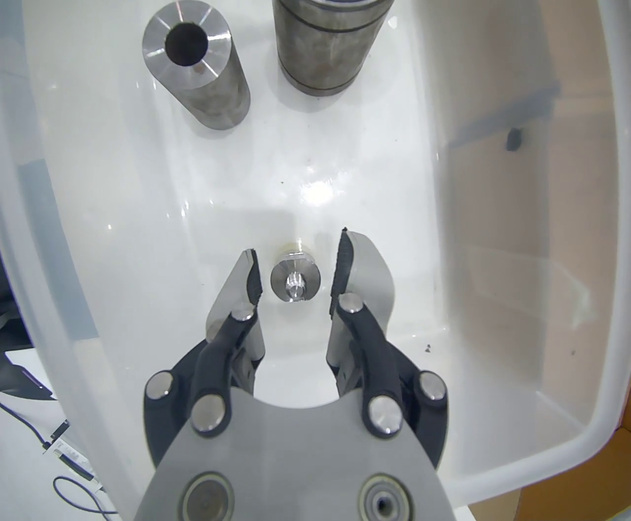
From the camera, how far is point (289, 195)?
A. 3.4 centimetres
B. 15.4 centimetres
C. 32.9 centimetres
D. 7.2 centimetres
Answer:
B. 15.4 centimetres
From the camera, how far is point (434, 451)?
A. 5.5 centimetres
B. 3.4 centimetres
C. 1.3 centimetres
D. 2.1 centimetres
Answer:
A. 5.5 centimetres
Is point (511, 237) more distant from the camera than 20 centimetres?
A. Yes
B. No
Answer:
B. No
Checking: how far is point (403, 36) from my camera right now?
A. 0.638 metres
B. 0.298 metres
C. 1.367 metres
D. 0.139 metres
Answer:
D. 0.139 metres
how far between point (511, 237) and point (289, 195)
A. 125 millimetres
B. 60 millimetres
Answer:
A. 125 millimetres
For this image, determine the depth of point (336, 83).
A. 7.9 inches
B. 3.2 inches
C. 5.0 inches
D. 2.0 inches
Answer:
C. 5.0 inches
